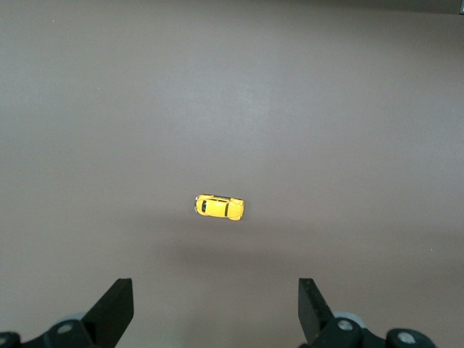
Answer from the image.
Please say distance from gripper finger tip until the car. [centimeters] 44.3
